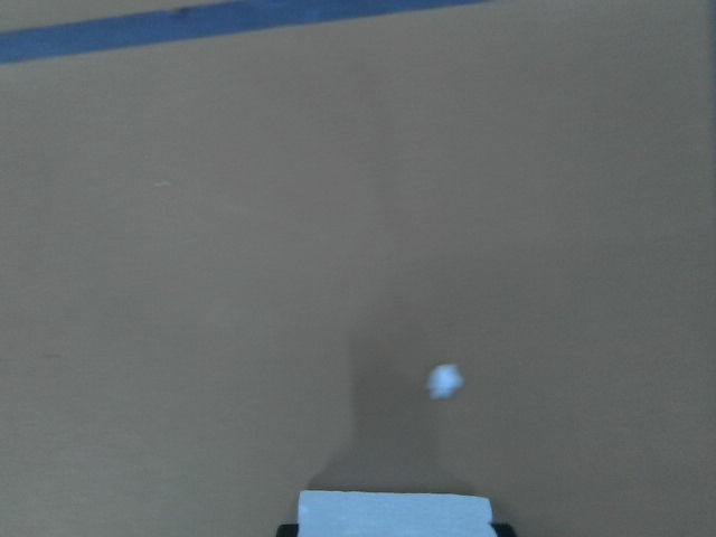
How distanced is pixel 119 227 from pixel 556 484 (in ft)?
0.538

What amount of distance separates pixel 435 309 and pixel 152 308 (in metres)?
0.091

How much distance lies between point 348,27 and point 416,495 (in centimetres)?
15.0

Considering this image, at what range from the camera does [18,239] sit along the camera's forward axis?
0.552ft

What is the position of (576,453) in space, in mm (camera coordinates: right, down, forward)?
(71, 59, 167)

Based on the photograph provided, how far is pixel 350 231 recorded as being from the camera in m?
0.166

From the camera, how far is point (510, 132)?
16.4 cm

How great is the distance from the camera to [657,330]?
0.542ft

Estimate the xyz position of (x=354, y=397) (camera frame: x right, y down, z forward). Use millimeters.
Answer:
(-1, 41, 168)

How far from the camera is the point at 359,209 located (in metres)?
0.166

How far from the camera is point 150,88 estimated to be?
0.544 ft

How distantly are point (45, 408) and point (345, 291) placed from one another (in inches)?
4.18

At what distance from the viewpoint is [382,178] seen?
0.165m

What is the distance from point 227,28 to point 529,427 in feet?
0.525

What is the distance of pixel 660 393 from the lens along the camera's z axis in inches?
6.54

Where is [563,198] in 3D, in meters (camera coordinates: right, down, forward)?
(0.065, -0.023, 0.164)

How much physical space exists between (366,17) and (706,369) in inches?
6.14

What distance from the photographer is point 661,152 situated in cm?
16.3
